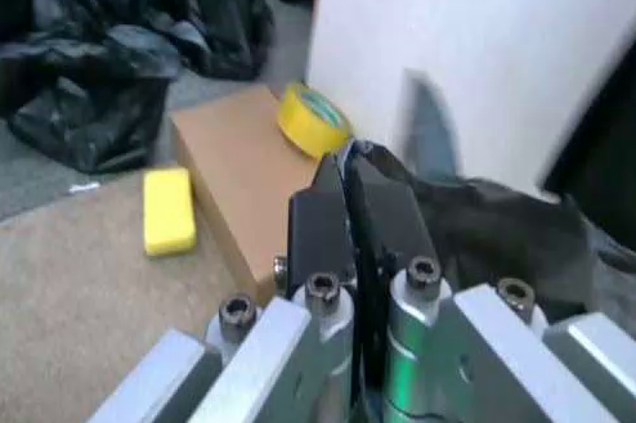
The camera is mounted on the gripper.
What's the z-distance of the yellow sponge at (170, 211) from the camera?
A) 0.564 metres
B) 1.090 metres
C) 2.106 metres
A)
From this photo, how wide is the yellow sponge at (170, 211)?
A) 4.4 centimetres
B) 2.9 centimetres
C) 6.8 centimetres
C)
